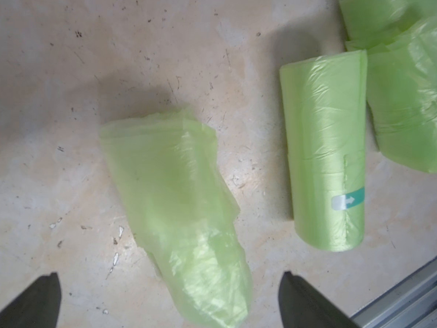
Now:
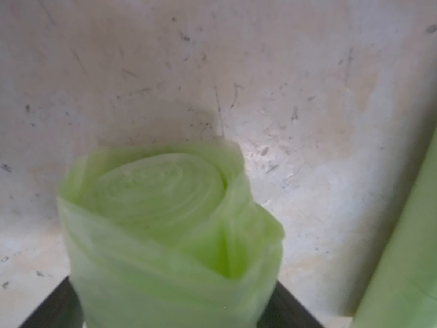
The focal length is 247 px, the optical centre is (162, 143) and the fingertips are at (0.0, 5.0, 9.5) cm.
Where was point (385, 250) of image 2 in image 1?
[288, 154]
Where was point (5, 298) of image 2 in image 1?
[59, 256]
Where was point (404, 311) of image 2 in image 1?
[301, 177]
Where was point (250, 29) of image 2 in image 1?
[177, 49]
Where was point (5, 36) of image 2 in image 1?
[60, 73]
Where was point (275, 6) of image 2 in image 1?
[185, 37]
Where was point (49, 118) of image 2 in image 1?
[84, 113]
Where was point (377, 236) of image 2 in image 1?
[284, 151]
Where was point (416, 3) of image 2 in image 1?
[246, 25]
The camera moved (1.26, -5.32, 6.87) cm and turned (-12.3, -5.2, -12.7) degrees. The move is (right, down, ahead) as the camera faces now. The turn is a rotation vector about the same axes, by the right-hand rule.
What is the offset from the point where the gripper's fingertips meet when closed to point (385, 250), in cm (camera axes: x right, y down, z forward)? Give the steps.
Match in image 1: (288, 154)
Lens distortion: small
Without the rotation = (288, 154) rotated by (12.3, 5.2, 12.7) degrees = (318, 132)
Parallax in y = 132 − 250 = -118 px
Pixels from centre = 132 − 143 = -11 px
Depth = (focal length × move down − pixels from centre × move ahead) ÷ parallax = (247 × (-5.32) − (-11) × 6.87) ÷ (-118) = (-1314.04 − (-75.57)) ÷ (-118) = -1238.47 ÷ (-118) = 10.5 cm
Right of the camera ≈ 9.5 cm
Down from the camera ≈ 4.2 cm
Offset = (right, down, depth) − fingertips = (9.5, 4.2, 10.5) − (0.0, 5.0, 9.5) = (9.5, -0.8, 1.0) cm
Between the fingers? no
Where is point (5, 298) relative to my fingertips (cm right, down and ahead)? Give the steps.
Match in image 1: (59, 256)
Lens distortion: small
Without the rotation = (59, 256) rotated by (12.3, 5.2, 12.7) degrees = (75, 174)
Parallax in y = 174 − 298 = -124 px
Pixels from centre = 174 − 143 = 31 px
Depth = (focal length × move down − pixels from centre × move ahead) ÷ parallax = (247 × (-5.32) − 31 × 6.87) ÷ (-124) = (-1314.04 − 212.97) ÷ (-124) = -1527.01 ÷ (-124) = 12.3 cm
Right of the camera ≈ -7.9 cm
Down from the camera ≈ 7.2 cm
Offset = (right, down, depth) − fingertips = (-7.9, 7.2, 12.3) − (0.0, 5.0, 9.5) = (-7.9, 2.2, 2.8) cm
Between the fingers? no
